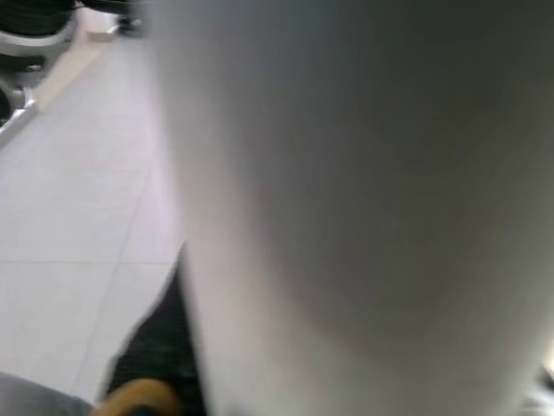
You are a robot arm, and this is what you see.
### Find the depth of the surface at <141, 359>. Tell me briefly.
The surface at <141, 359> lies at roughly 0.068 m from the camera.

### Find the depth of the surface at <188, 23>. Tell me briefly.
The surface at <188, 23> lies at roughly 0.061 m from the camera.

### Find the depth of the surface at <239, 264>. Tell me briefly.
The surface at <239, 264> lies at roughly 0.056 m from the camera.

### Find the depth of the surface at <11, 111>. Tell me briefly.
The surface at <11, 111> lies at roughly 0.233 m from the camera.

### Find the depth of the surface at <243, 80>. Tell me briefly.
The surface at <243, 80> lies at roughly 0.060 m from the camera.

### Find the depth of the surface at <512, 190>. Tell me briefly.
The surface at <512, 190> lies at roughly 0.043 m from the camera.

